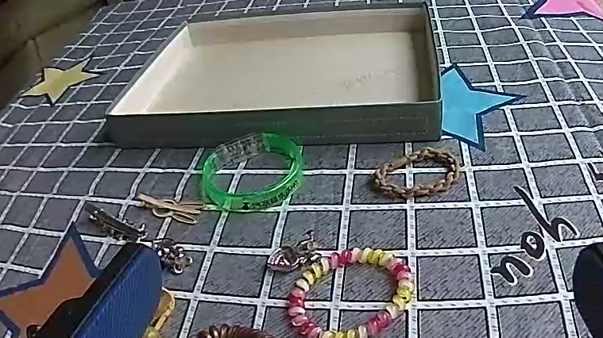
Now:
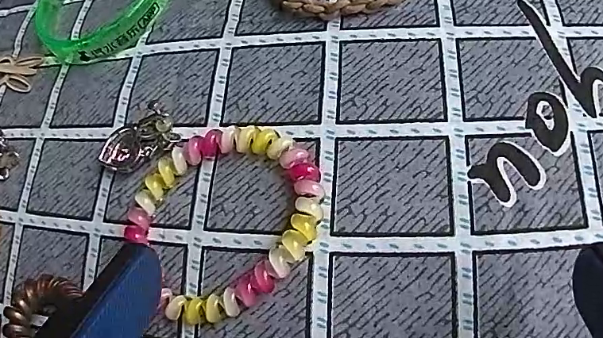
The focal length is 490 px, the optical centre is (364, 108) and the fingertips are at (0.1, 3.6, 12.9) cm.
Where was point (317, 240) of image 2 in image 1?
[410, 303]
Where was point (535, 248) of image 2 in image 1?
[529, 303]
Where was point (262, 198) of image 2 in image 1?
[376, 285]
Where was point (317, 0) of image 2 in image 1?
[400, 187]
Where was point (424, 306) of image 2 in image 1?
[471, 333]
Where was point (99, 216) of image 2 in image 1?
[265, 295]
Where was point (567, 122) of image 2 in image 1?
[544, 245]
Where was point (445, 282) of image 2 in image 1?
[481, 320]
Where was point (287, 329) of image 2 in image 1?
out of view
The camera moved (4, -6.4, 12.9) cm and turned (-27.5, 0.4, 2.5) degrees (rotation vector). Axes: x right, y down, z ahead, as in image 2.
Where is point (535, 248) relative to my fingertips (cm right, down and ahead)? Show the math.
Same point in image 1: (529, 303)
Lens distortion: too large to triangulate
Estimated depth ≈ 13.8 cm
Right of the camera ≈ 5.2 cm
Down from the camera ≈ 4.3 cm
From the fingertips = (right, down, depth) − fingertips = (5.2, 4.3, 13.8) − (0.1, 3.6, 12.9) = (5.1, 0.7, 0.9) cm
Would the fingertips close on that exact spot? no
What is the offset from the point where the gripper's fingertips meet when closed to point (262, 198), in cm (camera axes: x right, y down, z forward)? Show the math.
Same point in image 1: (376, 285)
Lens distortion: small
With the camera's turn undone = (376, 285) rotated by (27.5, -0.4, -2.5) degrees = (374, 42)
Parallax in y = 42 − 198 = -156 px
Pixels from centre = 42 − 108 = -66 px
Depth = (focal length × move down − pixels from centre × move ahead) / parallax = (490 × (-6.4) − (-66) × 12.9) / (-156) = (-3136 − (-851.4)) / (-156) = -2284.6 / (-156) = 14.6 cm
Right of the camera = (x − centre x) × depth / focal length = (262 − 364) × 14.6 / 490 = -3.0 cm
Down from the camera = (y − centre y) × depth / focal length = (198 − 108) × 14.6 / 490 = 2.7 cm
From the fingertips = (right, down, depth) − fingertips = (-3.0, 2.7, 14.6) − (0.1, 3.6, 12.9) = (-3.1, -0.9, 1.7) cm
Would the fingertips close on that exact spot? no
